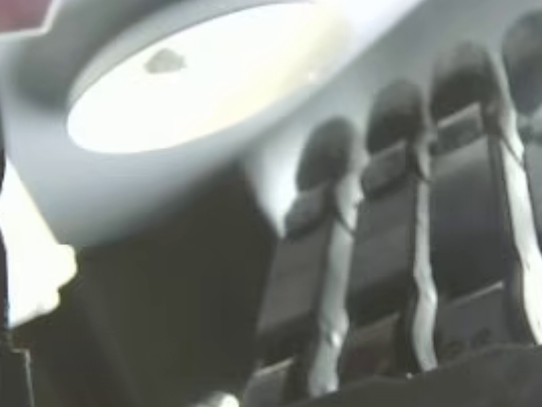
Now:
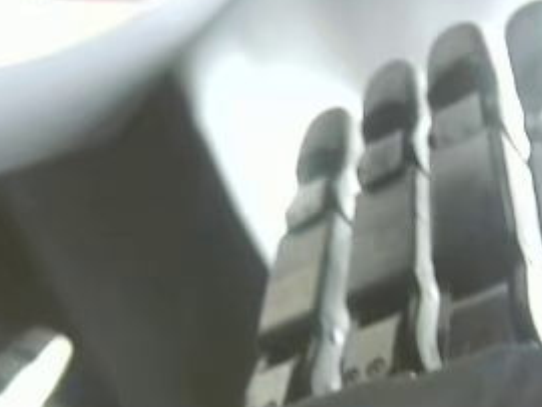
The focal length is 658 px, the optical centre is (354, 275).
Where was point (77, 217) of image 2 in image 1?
[135, 295]
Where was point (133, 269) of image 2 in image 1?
[186, 341]
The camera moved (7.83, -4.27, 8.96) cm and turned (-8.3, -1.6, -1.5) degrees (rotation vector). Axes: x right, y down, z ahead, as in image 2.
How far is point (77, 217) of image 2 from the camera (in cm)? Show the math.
Match in image 1: (135, 295)
Lens distortion: small
With the camera's turn undone = (135, 295) rotated by (8.3, 1.6, 1.5) degrees = (155, 194)
Disparity in x = 155 - 77 = 78 px
Pixels from centre = 155 - 354 = -199 px
Depth = (focal length * move right - pixels from centre * move ahead) / disparity = (658 * 7.83 - (-199) * 8.96) / 78 = (5152.14 - (-1783.04)) / 78 = 6935.18 / 78 = 88.9 cm
